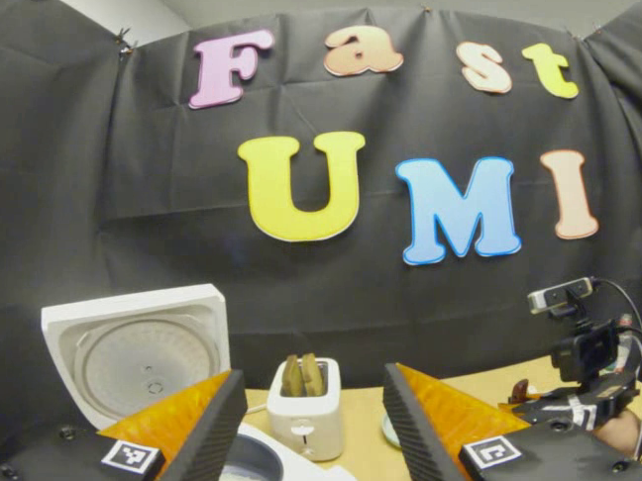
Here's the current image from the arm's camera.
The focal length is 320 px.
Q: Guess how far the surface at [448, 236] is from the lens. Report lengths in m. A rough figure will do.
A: It's about 0.83 m away.
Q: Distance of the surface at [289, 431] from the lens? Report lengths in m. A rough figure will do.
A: The depth is 0.47 m.
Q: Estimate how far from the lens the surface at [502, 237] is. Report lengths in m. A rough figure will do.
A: Looks like 0.80 m.
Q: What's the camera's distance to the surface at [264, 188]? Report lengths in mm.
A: About 870 mm from the camera.
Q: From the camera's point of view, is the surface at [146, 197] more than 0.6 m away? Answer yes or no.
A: Yes.
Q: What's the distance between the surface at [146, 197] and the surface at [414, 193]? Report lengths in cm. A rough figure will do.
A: It comes to 81 cm.
